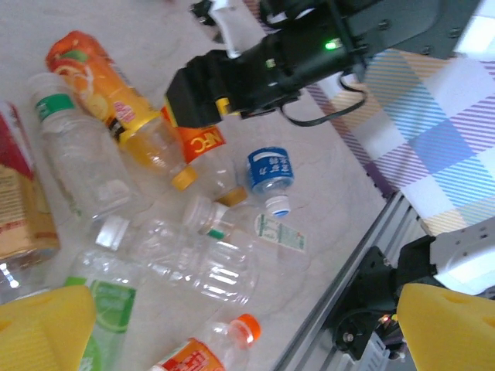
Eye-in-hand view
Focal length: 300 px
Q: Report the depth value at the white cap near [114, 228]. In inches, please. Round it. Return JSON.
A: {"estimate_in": 11}
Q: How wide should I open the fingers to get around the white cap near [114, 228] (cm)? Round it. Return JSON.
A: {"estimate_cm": 2}
